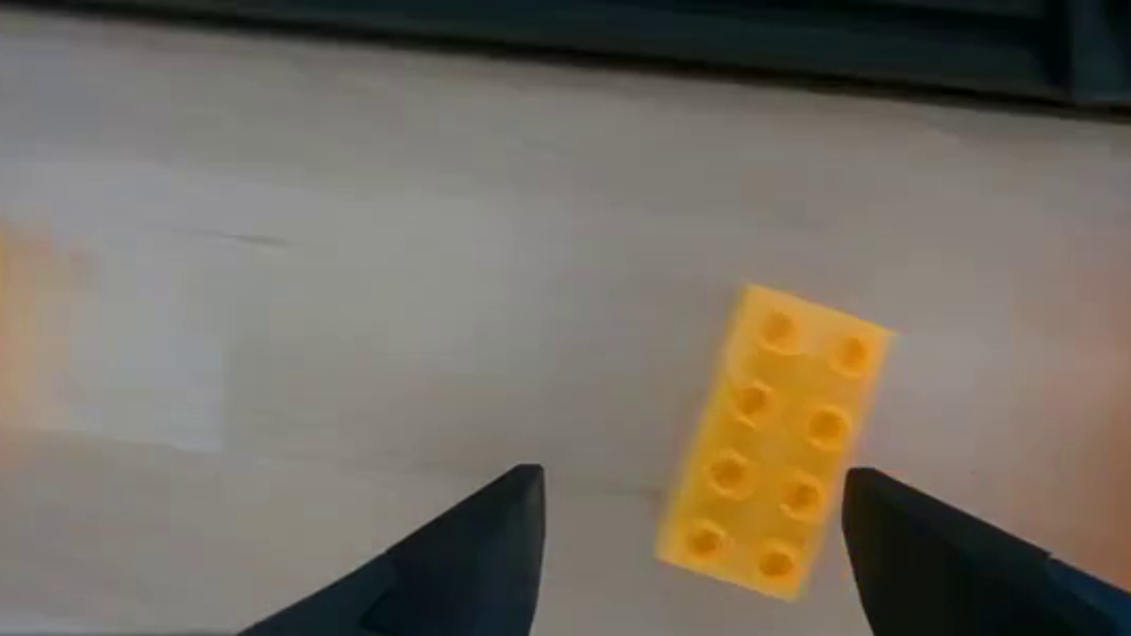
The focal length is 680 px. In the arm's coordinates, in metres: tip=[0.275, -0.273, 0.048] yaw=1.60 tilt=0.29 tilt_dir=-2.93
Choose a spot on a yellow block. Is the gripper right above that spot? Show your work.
Yellow block: pixel (777, 467)
Going straight down, the gripper lands at: (693, 445)
Gap right in the picture: about 0.019 m
Gap up in the picture: about -0.005 m
Picture right, in the arm's axes = (cos(yaw), sin(yaw)) = (cos(1.60), sin(1.60)) = (-0.029, 1.000)
Picture up, in the arm's axes = (-sin(yaw), cos(yaw)) = (-1.000, -0.029)
Move = gap right * picture right + gap up * picture up = 0.019 * (-0.029, 1.000) + (-0.005) * (-1.000, -0.029) = (0.004, 0.019) m
New position = tip + move = (0.275, -0.273) + (0.004, 0.019) = (0.279, -0.254) m
Distance to move = sqrt(0.004^2 + 0.019^2) = 0.019 m
Lined up (within 0.02 m)? 0.019 < 0.02, so yes
